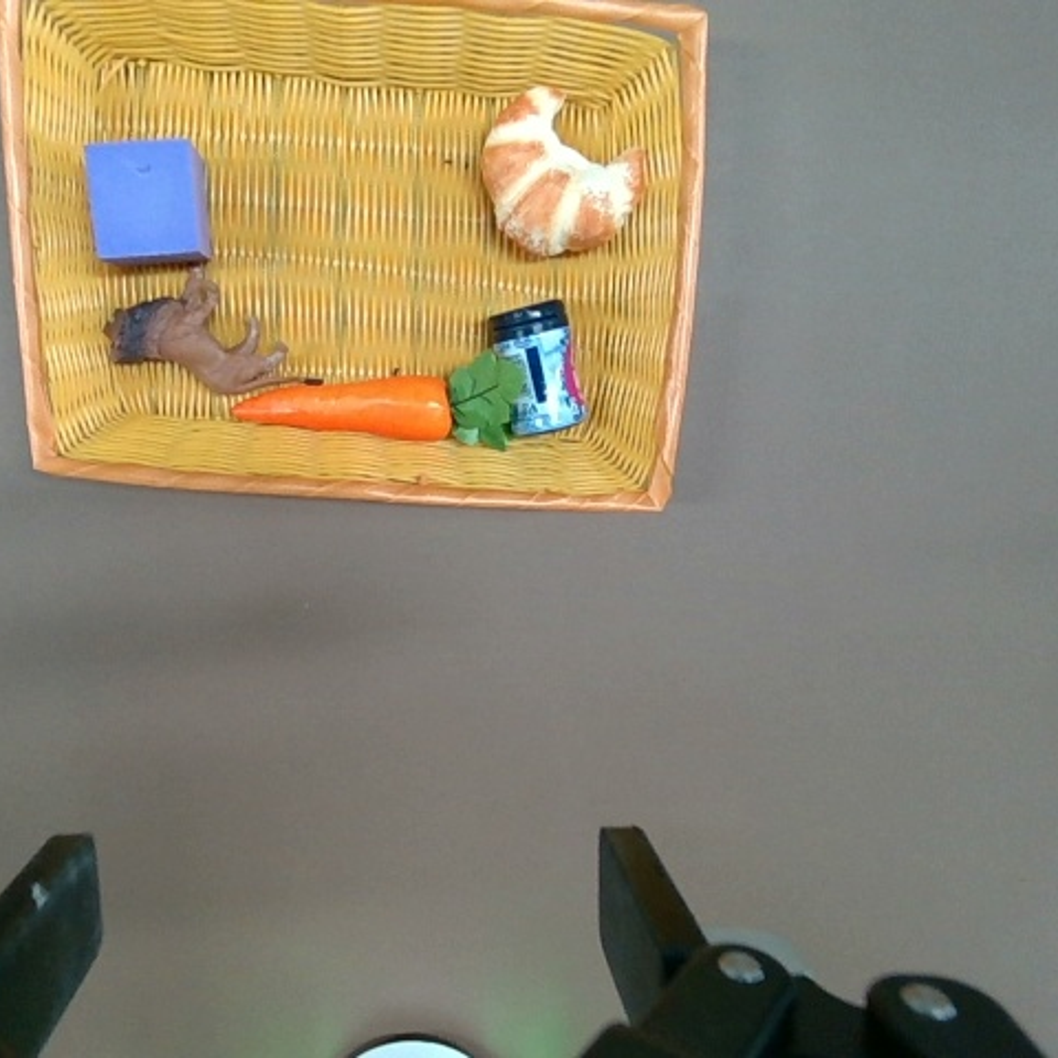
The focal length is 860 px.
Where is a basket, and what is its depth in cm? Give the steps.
Position in the image: (338, 115)
Endpoints: (14, 254), (697, 254)
Span in the image = 697 - 14 = 683 px
True span ~ 39.5 cm
Depth = focal length * true span / span in the image = 860 * 39.5 / 683 = 49.7 cm
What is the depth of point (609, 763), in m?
0.627
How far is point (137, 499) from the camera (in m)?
0.580
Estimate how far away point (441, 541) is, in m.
0.591
